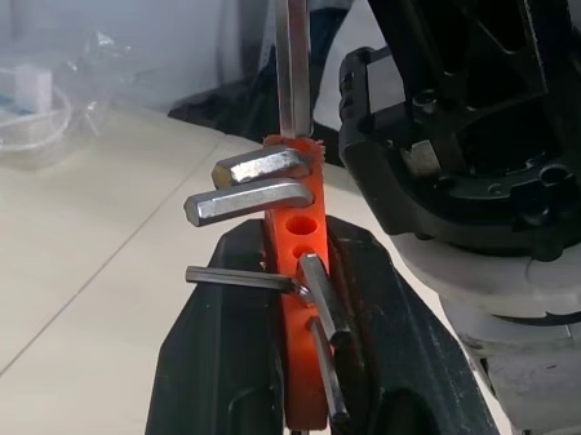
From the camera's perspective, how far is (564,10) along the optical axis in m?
0.080

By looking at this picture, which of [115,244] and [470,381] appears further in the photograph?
[115,244]

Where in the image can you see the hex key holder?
(296, 296)

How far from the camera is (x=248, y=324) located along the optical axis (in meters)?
0.066

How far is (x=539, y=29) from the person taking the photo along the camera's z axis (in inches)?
3.15

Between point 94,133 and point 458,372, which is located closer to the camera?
point 458,372

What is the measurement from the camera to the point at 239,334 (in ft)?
0.212

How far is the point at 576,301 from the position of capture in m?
0.111

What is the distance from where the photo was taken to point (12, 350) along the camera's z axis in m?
0.308

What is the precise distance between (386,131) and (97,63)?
0.582 meters

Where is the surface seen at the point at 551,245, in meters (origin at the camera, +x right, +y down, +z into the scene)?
(0.050, 0.005, 0.103)

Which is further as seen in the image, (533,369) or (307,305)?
(533,369)

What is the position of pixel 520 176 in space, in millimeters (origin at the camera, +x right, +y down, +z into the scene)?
(42, -8, 98)

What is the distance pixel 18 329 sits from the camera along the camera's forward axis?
1.059 ft

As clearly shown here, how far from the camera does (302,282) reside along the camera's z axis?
7.4cm

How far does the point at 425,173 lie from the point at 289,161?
0.038 meters

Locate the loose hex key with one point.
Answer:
(288, 12)

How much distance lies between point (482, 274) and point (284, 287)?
2.35 inches
